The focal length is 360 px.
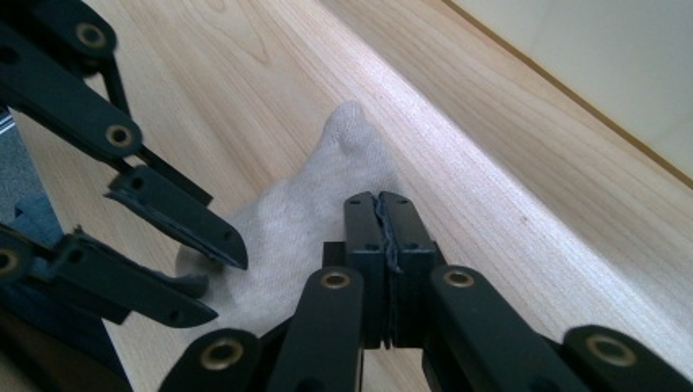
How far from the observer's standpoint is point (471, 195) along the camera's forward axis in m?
0.143

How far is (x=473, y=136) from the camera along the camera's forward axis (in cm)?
15.1

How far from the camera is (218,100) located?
0.577 feet

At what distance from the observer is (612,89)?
130 mm

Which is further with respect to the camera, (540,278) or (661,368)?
(540,278)

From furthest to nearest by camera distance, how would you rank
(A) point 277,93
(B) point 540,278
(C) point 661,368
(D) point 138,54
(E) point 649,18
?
(D) point 138,54, (A) point 277,93, (B) point 540,278, (E) point 649,18, (C) point 661,368

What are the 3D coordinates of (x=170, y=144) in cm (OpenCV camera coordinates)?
(-8.5, -2.5, 17.1)

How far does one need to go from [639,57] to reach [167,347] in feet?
0.645

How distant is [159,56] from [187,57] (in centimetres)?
1.7

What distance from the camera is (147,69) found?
0.190 metres

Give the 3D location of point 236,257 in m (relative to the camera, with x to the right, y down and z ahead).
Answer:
(-0.031, 0.018, 0.102)

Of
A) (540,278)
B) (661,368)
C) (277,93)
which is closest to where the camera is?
(661,368)

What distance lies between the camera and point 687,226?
12.9 centimetres

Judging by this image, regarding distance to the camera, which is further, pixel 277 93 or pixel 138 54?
pixel 138 54

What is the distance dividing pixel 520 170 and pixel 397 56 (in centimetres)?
7.8

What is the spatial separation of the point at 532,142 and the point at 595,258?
0.050 meters

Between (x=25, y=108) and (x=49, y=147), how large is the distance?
136mm

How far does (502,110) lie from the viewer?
0.154 m

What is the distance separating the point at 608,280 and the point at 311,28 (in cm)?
17.2

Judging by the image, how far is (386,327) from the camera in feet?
0.230

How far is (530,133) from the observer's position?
148mm

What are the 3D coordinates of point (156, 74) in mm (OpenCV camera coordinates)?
(-101, -65, 188)
